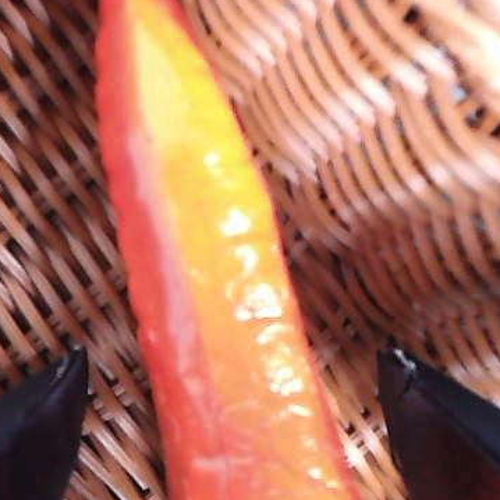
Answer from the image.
### I need the carrot seen at (211, 322) at the wicker basket seen at (477, 183). Do I move it left or right in the picture?
right

### Which vertical direction, in this photo, should the gripper move to close the distance between itself and the carrot seen at (211, 322)?
up

### In image coordinates, must the carrot seen at (211, 322) move up or down to reach the wicker basket seen at (477, 183)?
up

